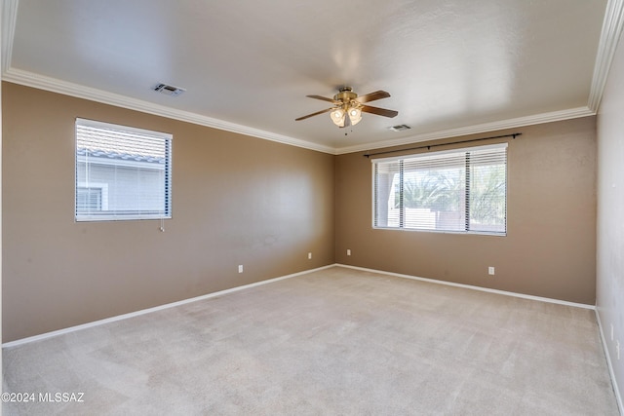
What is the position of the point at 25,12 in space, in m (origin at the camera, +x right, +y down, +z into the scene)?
(-1.92, -1.32, 2.12)

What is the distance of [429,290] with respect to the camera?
15.8ft

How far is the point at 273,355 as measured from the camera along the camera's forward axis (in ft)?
9.18

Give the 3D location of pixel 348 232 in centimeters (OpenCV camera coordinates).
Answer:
(77, 51, 662)

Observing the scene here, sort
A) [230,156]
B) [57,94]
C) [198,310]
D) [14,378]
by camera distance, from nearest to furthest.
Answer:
1. [14,378]
2. [57,94]
3. [198,310]
4. [230,156]

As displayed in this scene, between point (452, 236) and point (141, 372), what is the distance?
462cm

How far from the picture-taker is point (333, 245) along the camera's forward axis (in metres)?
6.84

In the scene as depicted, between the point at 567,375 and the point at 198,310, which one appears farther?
the point at 198,310

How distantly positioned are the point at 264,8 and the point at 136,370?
113 inches

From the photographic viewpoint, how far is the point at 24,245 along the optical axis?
3090mm

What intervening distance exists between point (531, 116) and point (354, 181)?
3156 mm

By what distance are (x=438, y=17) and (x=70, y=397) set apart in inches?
144

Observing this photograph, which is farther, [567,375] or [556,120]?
[556,120]

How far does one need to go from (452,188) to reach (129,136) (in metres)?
4.82

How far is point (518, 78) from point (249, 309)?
391 centimetres

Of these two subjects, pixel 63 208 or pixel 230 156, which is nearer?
pixel 63 208

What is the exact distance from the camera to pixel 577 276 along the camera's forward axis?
408 centimetres

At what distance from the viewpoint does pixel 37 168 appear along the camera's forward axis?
316 cm

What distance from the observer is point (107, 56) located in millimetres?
2699

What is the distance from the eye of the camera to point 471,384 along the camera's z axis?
93.2 inches

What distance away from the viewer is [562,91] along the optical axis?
3.41 metres

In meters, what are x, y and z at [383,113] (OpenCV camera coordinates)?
(0.72, -0.95, 3.17)

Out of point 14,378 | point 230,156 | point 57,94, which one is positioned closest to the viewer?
point 14,378
